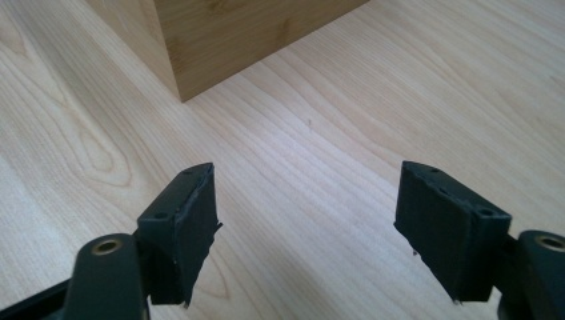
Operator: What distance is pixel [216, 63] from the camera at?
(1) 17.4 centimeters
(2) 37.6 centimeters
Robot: (1) 17.4 centimeters
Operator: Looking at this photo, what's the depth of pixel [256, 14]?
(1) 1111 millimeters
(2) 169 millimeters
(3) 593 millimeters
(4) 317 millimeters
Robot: (2) 169 millimeters
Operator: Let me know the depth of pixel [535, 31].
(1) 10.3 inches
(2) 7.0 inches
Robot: (1) 10.3 inches
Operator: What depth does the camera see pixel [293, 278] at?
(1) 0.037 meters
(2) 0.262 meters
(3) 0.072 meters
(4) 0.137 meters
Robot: (4) 0.137 meters
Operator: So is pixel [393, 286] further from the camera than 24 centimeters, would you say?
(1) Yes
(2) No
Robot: (2) No
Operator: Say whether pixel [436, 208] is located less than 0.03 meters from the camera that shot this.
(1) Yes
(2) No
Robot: (2) No
